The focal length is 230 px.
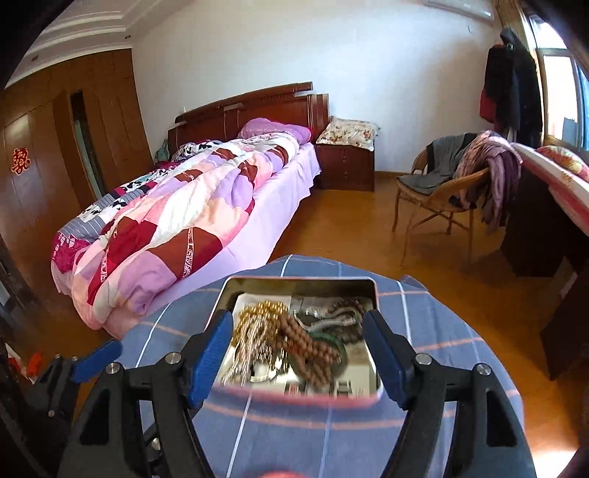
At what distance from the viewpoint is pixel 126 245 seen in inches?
26.50

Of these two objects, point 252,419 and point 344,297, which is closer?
point 252,419

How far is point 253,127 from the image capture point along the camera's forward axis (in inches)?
70.87

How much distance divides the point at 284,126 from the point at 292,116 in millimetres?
229

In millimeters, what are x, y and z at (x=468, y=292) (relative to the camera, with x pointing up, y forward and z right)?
(-209, 944, 912)

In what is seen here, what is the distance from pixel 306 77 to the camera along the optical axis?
67.78 inches

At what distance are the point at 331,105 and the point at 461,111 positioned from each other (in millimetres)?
1327

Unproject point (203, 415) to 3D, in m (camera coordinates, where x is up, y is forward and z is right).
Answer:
(-0.189, 0.196, -0.109)

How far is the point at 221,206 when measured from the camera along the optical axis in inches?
30.09

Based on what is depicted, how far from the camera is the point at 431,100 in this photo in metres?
1.49

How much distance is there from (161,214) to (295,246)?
0.89m

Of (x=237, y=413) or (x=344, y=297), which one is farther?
(x=344, y=297)

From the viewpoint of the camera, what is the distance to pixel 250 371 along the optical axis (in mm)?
232

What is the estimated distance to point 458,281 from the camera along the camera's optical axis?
39.97 inches

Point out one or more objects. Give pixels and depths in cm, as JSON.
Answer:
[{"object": "lilac-sheeted bed", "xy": [265, 206], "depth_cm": 106.1}]

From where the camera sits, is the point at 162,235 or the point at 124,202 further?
the point at 124,202

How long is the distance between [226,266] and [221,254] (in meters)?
0.05

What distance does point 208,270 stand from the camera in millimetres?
692
